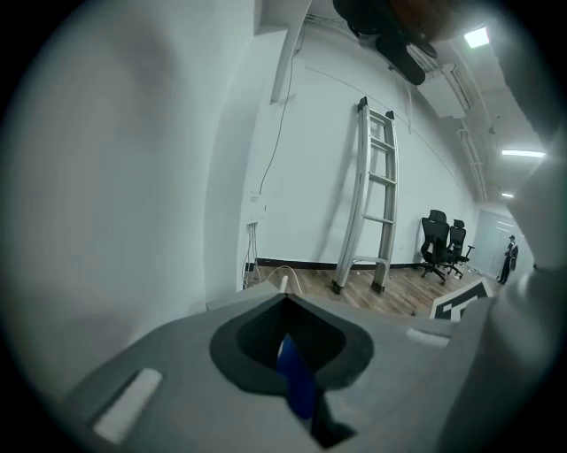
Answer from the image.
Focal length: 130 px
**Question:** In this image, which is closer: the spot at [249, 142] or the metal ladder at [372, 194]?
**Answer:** spot at [249, 142]

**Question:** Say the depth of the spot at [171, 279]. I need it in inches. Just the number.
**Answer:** 9.3

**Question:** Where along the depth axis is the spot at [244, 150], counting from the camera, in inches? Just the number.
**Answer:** 14.0

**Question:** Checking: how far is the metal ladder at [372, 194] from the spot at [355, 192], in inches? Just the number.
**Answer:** 17.4

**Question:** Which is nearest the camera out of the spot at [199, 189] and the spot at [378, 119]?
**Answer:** spot at [199, 189]

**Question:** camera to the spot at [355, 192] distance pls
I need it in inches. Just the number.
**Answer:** 42.3

